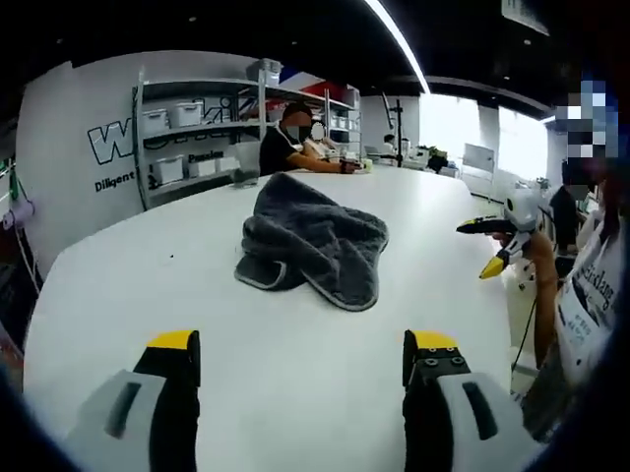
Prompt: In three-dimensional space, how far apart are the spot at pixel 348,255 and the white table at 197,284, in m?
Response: 0.258 meters

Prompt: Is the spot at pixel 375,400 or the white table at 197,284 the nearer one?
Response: The spot at pixel 375,400

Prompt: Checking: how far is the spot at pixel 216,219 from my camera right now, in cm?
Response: 57.2 centimeters

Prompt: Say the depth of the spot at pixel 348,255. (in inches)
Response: 13.6 inches

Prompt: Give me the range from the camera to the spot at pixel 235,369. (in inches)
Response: 6.9 inches

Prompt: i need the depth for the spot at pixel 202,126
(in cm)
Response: 165.8 centimeters

